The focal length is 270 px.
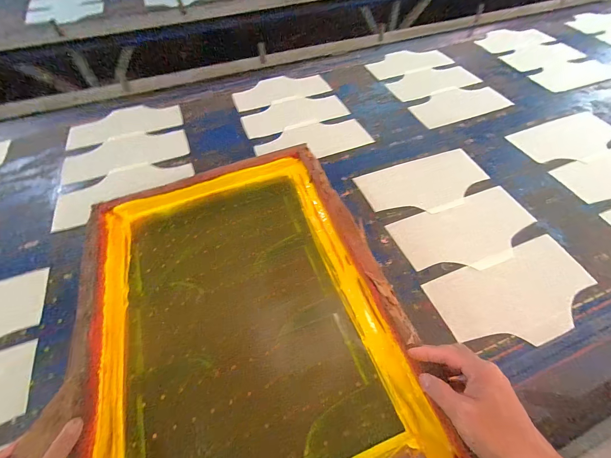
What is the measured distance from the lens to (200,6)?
152.9cm

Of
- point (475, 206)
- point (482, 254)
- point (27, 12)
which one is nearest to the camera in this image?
point (482, 254)

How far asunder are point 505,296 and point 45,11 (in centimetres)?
238.0

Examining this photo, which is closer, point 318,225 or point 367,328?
point 367,328

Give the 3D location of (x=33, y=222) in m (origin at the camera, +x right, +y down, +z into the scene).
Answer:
(-0.636, -0.016, 0.642)

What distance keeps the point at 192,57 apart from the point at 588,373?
6.835ft

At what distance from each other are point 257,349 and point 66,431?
0.857ft

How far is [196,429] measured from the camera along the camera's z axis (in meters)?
0.41

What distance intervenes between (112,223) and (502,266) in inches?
33.07

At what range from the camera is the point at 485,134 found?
0.80 m

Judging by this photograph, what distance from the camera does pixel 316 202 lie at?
0.62m

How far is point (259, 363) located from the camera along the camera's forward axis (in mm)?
453

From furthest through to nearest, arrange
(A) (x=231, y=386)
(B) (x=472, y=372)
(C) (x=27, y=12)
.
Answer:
(C) (x=27, y=12) → (A) (x=231, y=386) → (B) (x=472, y=372)

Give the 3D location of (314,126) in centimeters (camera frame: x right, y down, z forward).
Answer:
(2.9, -31.3, 83.5)

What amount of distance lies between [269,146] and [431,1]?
5.885 feet

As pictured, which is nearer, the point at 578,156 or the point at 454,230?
the point at 454,230

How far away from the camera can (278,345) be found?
1.523 feet

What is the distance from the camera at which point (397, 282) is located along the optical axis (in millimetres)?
549

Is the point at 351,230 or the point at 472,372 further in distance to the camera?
the point at 351,230

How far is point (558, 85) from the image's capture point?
115.0 cm

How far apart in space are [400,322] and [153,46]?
1789 mm

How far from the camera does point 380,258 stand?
1.890 ft

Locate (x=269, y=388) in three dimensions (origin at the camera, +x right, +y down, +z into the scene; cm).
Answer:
(-5.6, 24.9, 42.8)
